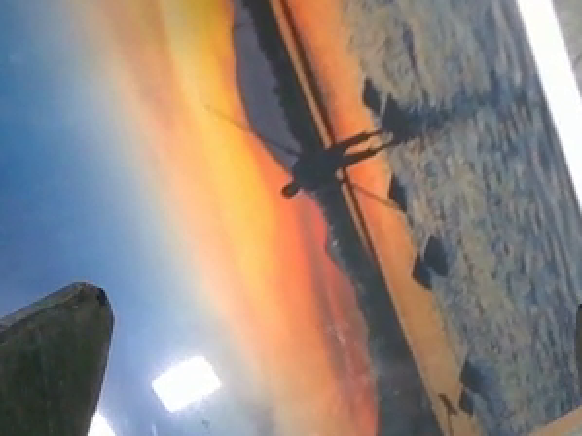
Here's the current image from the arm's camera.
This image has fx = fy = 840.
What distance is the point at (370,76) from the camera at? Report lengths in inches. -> 13.4 in.
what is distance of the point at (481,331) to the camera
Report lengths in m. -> 0.371 m.
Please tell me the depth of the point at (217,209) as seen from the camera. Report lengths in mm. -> 332 mm.
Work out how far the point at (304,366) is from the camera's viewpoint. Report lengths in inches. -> 13.8 in.
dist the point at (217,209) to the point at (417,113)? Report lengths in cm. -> 9.2 cm.
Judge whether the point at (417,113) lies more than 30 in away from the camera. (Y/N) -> N.
